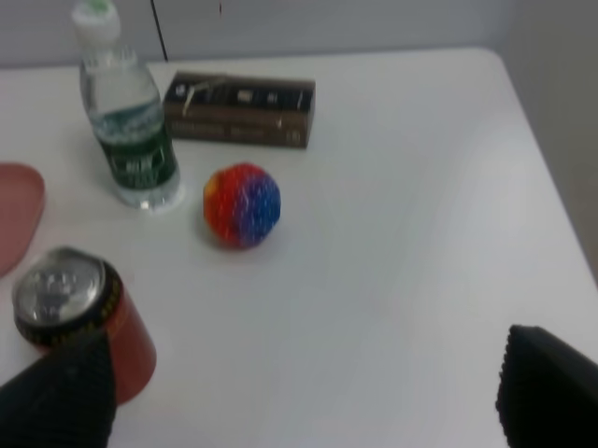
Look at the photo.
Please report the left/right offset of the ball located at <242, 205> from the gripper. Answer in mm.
47 mm to the left
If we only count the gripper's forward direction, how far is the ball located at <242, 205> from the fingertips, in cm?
32.6 cm
